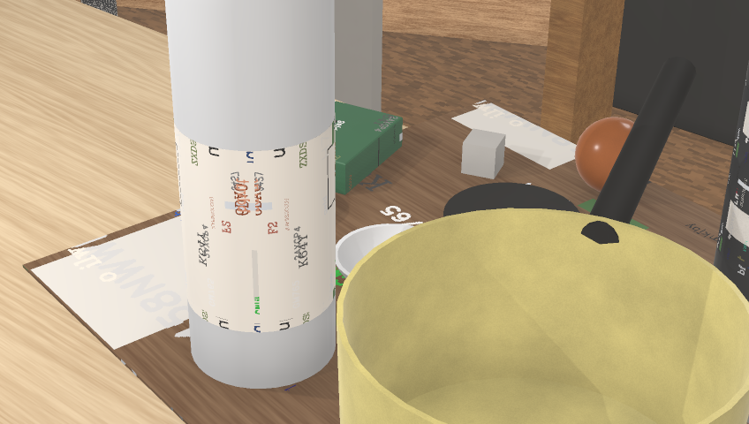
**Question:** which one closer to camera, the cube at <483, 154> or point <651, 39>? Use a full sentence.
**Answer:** In this photo, of the cube at <483, 154> and point <651, 39>, the one closer to the camera is the cube at <483, 154>.

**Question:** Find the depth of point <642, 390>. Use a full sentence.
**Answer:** The camera sees point <642, 390> at a depth of 0.705 meters.

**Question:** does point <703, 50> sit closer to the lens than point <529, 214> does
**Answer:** No.

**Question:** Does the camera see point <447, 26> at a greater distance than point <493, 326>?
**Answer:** Yes.

